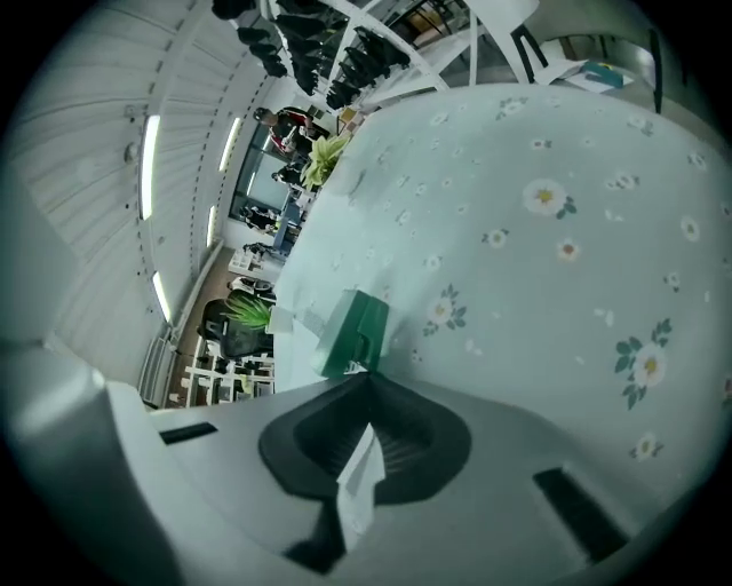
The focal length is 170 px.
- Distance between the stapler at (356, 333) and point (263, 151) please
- approximately 270.2 inches
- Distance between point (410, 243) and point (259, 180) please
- approximately 274.1 inches
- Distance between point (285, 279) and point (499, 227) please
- approximately 21.2 inches
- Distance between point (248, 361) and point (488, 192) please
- approximately 116.6 inches
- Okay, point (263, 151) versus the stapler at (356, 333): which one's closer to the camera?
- the stapler at (356, 333)
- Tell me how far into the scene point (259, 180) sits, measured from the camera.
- approximately 184.9 inches
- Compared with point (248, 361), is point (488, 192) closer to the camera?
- yes
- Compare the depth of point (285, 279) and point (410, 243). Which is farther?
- point (285, 279)
